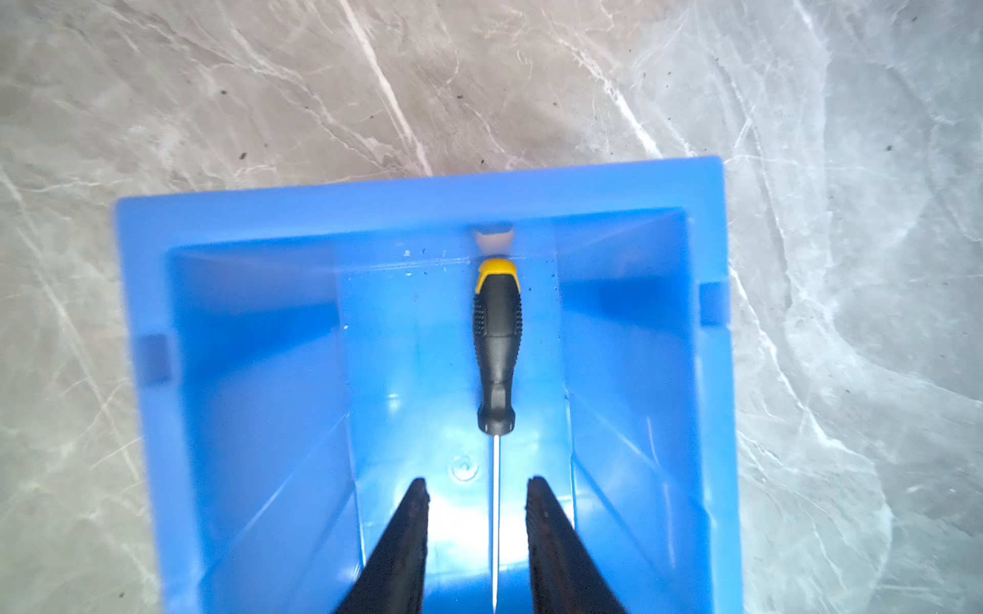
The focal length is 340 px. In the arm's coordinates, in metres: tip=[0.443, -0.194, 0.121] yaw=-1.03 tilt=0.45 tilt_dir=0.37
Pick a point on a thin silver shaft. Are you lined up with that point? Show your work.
Thin silver shaft: at (496, 440)
Going straight down, the gripper lands at: (464, 392)
Gap right in the picture ≈ 0.017 m
Gap up in the picture ≈ -0.023 m
Picture right, in the arm's axes = (cos(yaw), sin(yaw)) = (cos(-1.03), sin(-1.03)) = (0.515, -0.857)
Picture up, in the arm's axes = (-sin(yaw), cos(yaw)) = (0.857, 0.515)
Move = gap right * picture right + gap up * picture up = 0.017 * (0.515, -0.857) + (-0.023) * (0.857, 0.515) = (-0.011, -0.026) m
New position = tip + move = (0.443, -0.194) + (-0.011, -0.026) = (0.432, -0.220) m
Length of the move = sqrt((-0.011)^2 + (-0.026)^2) = 0.028 m
Lined up (within 0.02 m)? 0.028 >= 0.02, so no
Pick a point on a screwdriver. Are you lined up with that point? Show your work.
Screwdriver: at (496, 323)
Going straight down, the gripper lands at: (464, 392)
Gap right in the picture ≈ 0.015 m
Gap up in the picture ≈ 0.040 m
Picture right, in the arm's axes = (cos(yaw), sin(yaw)) = (cos(-1.03), sin(-1.03)) = (0.515, -0.857)
Picture up, in the arm's axes = (-sin(yaw), cos(yaw)) = (0.857, 0.515)
Move = gap right * picture right + gap up * picture up = 0.015 * (0.515, -0.857) + 0.040 * (0.857, 0.515) = (0.042, 0.008) m
New position = tip + move = (0.443, -0.194) + (0.042, 0.008) = (0.485, -0.186) m
Length of the move = sqrt(0.042^2 + 0.008^2) = 0.043 m
Lined up (within 0.02 m)? 0.043 >= 0.02, so no
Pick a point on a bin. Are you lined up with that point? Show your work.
Bin: at (308, 401)
Going straight down, the gripper lands at: (464, 392)
Gap right in the picture ≈ -0.070 m
Gap up in the picture ≈ 0.009 m, ignoring height (the point only appears below the landing spot because of the viewpoint)
Picture right, in the arm's axes = (cos(yaw), sin(yaw)) = (cos(-1.03), sin(-1.03)) = (0.515, -0.857)
Picture up, in the arm's axes = (-sin(yaw), cos(yaw)) = (0.857, 0.515)
Move = gap right * picture right + gap up * picture up = -0.070 * (0.515, -0.857) + 0.009 * (0.857, 0.515) = (-0.028, 0.065) m
New position = tip + move = (0.443, -0.194) + (-0.028, 0.065) = (0.415, -0.129) m
Length of the move = sqrt((-0.028)^2 + 0.065^2) = 0.071 m
Lined up (within 0.02 m)? 0.071 >= 0.02, so no
